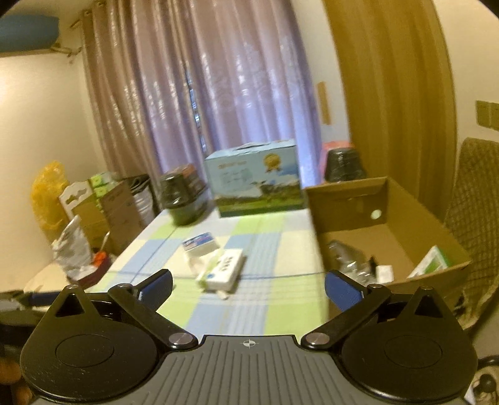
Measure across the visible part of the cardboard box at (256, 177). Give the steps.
Real size: about 27.7 cm
Edge pixels: (209, 183), (299, 173)
Size in pixels = sqrt((299 - 209)^2 + (183 - 173)^2) = 91 px
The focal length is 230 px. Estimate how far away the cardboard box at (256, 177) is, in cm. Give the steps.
Depth = focal length * real size / size in pixels = 230 * 27.7 / 91 = 70.0 cm
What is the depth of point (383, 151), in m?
0.737
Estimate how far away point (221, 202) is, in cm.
74.6
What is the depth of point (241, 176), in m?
0.693
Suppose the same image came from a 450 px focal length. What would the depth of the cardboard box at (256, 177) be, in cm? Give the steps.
Depth = focal length * real size / size in pixels = 450 * 27.7 / 91 = 137.0 cm
